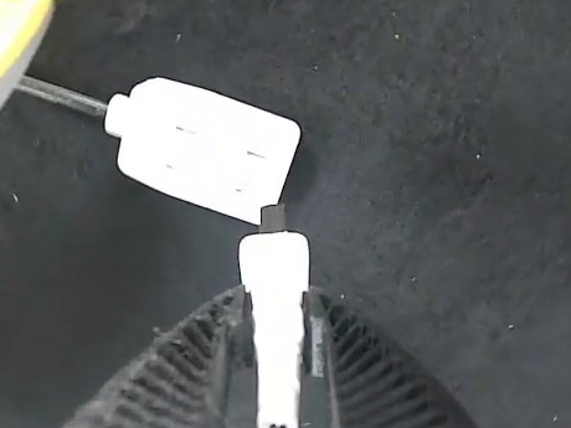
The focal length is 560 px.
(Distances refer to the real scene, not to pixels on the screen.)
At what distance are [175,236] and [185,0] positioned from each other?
7.6cm

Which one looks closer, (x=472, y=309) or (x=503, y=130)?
(x=503, y=130)

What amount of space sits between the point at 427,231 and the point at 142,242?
3.85 inches

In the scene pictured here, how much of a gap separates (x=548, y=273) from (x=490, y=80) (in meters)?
0.071

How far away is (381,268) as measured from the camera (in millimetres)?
194

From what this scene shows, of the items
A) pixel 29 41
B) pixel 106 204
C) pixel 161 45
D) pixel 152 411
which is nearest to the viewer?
pixel 152 411

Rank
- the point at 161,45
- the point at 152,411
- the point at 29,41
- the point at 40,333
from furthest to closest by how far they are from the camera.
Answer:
1. the point at 40,333
2. the point at 161,45
3. the point at 29,41
4. the point at 152,411

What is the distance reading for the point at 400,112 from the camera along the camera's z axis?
0.568 feet

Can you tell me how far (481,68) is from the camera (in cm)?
16.7

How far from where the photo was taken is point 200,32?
0.169 meters

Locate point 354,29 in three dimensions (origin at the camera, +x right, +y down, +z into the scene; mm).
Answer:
(20, -54, 165)

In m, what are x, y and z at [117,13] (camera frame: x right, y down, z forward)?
(-0.049, -0.059, 0.169)

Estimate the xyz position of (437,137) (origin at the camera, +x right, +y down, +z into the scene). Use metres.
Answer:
(0.048, -0.024, 0.175)

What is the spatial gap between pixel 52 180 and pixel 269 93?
0.079 meters

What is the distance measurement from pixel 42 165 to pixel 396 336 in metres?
0.135

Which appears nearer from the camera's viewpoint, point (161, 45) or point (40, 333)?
point (161, 45)

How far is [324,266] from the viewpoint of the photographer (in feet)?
0.641

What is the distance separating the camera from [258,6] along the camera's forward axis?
165 mm

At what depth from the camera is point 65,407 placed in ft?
0.750

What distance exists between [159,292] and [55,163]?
0.056 meters

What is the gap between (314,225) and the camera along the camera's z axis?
19.0 centimetres

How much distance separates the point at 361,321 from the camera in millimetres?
116
